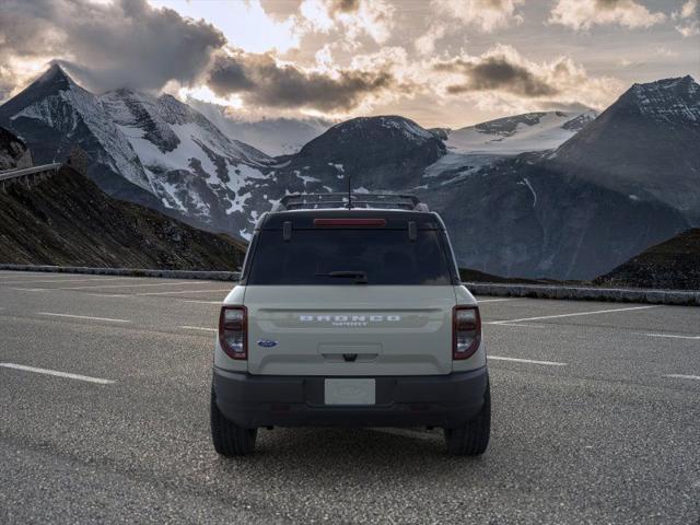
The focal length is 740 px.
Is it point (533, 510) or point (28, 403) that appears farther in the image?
point (28, 403)

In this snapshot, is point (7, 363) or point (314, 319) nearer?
point (314, 319)

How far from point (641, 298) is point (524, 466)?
15482 mm

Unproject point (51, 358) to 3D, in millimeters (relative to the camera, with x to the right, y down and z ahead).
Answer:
(-3830, 1230, 9547)

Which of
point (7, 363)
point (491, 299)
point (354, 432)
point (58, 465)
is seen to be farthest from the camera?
point (491, 299)

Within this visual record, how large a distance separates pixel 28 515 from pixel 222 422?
1.38 metres

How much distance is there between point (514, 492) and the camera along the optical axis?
4484 millimetres

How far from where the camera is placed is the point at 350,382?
4.73 metres

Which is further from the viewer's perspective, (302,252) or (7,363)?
(7,363)

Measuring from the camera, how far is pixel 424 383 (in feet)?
15.6

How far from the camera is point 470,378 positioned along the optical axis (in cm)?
484

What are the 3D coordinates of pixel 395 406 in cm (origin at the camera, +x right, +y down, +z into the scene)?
(29, 92, 473)

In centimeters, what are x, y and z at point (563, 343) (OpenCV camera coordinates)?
(322, 123, 1118)

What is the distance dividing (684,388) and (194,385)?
5108mm

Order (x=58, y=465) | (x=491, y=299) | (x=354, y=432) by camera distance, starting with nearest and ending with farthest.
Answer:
(x=58, y=465), (x=354, y=432), (x=491, y=299)

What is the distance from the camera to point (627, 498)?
439 centimetres

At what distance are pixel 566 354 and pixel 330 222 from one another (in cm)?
603

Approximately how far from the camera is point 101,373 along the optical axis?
8438 mm

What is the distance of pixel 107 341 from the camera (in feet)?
36.4

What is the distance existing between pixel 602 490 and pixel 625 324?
10249mm

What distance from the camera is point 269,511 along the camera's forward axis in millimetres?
4176

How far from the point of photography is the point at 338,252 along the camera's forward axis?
5035mm

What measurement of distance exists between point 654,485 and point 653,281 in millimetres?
80414
